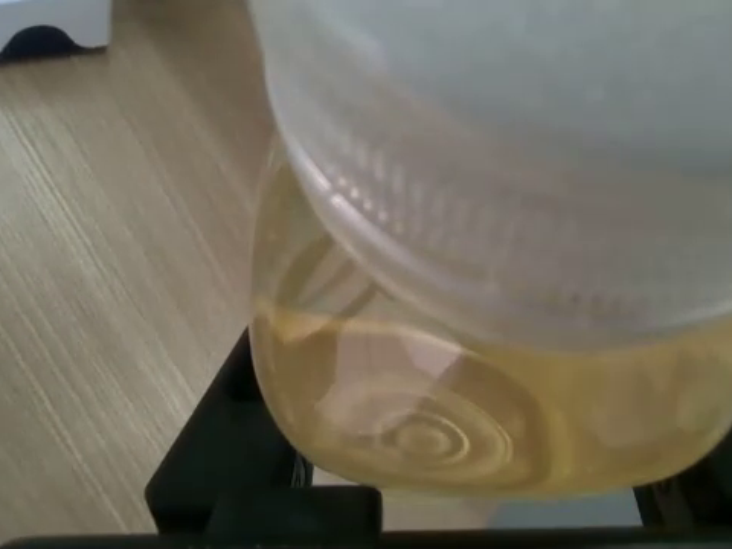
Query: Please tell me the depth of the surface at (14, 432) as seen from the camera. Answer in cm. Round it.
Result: 31 cm
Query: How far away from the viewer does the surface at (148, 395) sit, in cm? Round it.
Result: 36 cm
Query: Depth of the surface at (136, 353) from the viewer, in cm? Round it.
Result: 37 cm
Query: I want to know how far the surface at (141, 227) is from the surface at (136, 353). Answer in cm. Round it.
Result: 10 cm
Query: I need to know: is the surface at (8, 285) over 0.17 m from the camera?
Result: yep
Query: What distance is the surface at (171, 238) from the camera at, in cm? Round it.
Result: 42 cm
